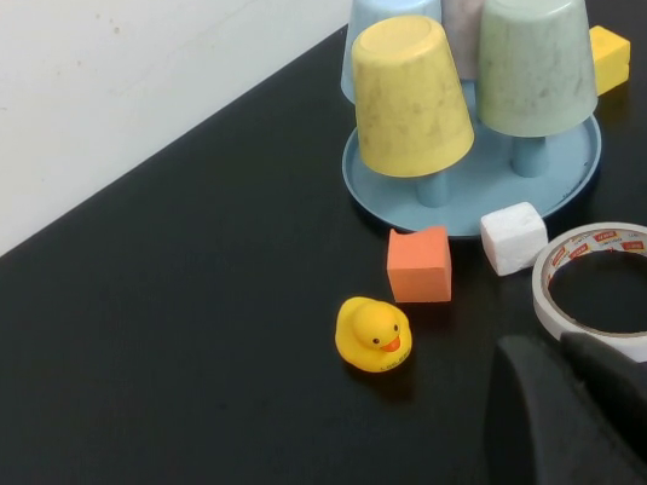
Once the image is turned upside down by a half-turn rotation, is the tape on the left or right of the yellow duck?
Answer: left
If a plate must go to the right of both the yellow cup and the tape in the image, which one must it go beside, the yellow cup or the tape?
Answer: the tape
